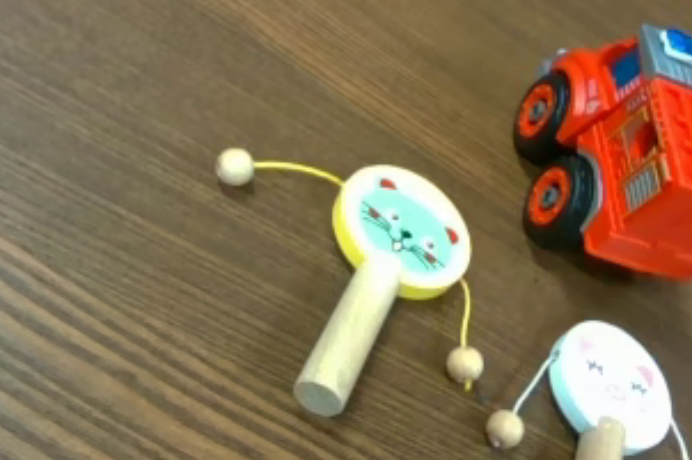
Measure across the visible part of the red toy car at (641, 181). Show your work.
Physical size: about 9.5 cm
Edge pixels: (586, 51), (682, 278)
Apparent size = sqrt((682 - 586)^2 + (278 - 51)^2) = 246 px
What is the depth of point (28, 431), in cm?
18.1
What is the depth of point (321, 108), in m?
0.270
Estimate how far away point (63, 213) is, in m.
0.209
